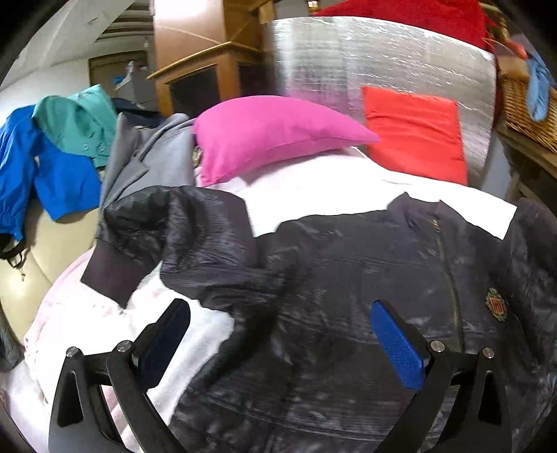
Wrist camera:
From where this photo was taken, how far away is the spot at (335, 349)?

The depth is 7.1 in.

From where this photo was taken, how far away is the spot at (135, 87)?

The depth is 97.1 in.

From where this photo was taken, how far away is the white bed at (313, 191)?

The depth is 18.1 in.

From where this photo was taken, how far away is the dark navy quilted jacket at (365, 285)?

The depth is 9.2 in.

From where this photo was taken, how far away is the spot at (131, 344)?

The depth is 2.5 in.

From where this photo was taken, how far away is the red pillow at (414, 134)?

The depth is 22.2 in.

